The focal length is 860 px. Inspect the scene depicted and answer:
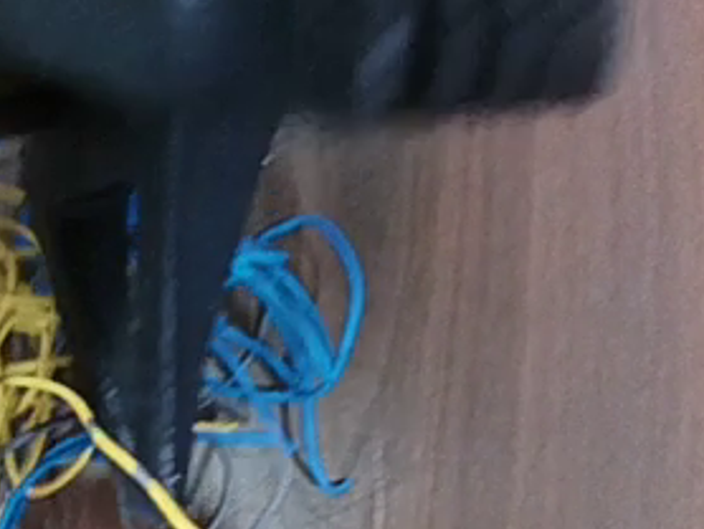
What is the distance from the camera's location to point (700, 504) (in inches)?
10.20

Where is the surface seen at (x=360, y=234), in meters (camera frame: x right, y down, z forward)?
(0.002, -0.008, 0.238)

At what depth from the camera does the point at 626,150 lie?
0.270 m

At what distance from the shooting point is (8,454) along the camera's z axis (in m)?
0.196

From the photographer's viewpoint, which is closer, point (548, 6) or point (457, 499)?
point (548, 6)

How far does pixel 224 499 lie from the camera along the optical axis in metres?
0.215

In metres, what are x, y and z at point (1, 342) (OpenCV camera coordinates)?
(-0.085, 0.019, 0.197)

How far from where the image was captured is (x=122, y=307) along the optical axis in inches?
5.99

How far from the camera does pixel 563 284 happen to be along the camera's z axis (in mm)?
255

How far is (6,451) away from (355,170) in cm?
12.1

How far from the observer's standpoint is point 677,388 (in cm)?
26.3

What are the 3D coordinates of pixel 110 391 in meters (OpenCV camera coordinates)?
(-0.044, 0.023, 0.150)

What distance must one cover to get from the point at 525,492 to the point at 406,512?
1.47 inches

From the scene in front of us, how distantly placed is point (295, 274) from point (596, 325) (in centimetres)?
9.5

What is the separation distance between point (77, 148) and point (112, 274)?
0.083 feet

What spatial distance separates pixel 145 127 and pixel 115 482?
119 millimetres

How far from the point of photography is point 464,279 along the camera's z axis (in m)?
0.245

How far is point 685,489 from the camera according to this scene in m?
0.258

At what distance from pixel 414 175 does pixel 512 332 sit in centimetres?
5.4

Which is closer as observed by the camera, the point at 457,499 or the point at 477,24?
the point at 477,24

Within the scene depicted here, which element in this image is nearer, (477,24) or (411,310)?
(477,24)
